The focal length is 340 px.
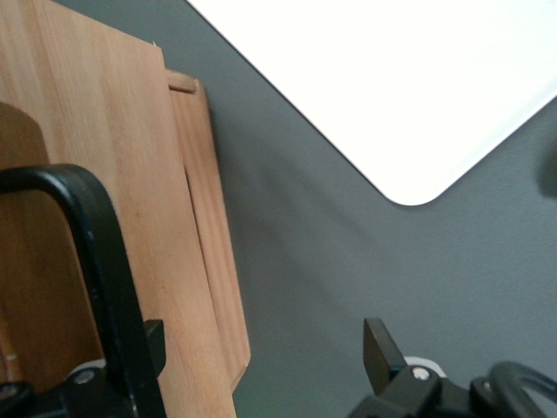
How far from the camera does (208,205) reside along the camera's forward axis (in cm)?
34.9

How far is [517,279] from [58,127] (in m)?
0.382

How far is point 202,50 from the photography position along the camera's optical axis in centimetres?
36.1

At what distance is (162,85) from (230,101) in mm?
162

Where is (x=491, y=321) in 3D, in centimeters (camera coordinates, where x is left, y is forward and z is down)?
(-21.1, 33.5, 11.4)

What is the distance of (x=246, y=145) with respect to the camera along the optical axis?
37.1 cm

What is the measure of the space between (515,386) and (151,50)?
0.231m

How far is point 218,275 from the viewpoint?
1.152 feet

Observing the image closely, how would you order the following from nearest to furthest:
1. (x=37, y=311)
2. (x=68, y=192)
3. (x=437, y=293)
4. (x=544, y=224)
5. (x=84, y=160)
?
(x=68, y=192), (x=37, y=311), (x=84, y=160), (x=544, y=224), (x=437, y=293)

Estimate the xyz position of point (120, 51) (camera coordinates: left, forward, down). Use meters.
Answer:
(0.086, 0.176, -0.083)

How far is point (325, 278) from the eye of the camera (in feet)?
1.237

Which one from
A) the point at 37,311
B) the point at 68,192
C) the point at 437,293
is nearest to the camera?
the point at 68,192

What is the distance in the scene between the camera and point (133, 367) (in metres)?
0.109

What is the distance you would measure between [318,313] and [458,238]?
6.79 inches

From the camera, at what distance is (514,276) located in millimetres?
321

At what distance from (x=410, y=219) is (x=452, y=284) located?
0.079 m

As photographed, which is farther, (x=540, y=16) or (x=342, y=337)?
(x=342, y=337)

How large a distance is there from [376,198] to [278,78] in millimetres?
158

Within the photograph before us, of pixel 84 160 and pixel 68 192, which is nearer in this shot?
pixel 68 192

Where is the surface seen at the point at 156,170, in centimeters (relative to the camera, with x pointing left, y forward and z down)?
(7.4, 19.5, -2.3)

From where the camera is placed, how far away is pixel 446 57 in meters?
0.296

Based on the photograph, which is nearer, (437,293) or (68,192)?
(68,192)

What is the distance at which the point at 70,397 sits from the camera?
0.291 ft
